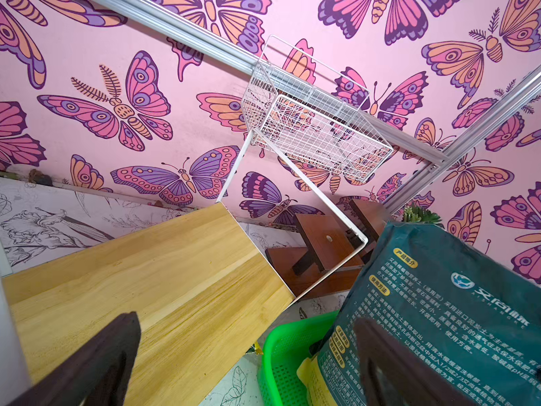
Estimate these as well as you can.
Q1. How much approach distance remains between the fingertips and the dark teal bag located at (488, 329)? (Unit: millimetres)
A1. 83 millimetres along the approach axis.

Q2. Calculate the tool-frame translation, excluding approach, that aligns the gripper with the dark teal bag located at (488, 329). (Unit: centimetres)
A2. You'd move 23.8 centimetres to the right and 12.0 centimetres down.

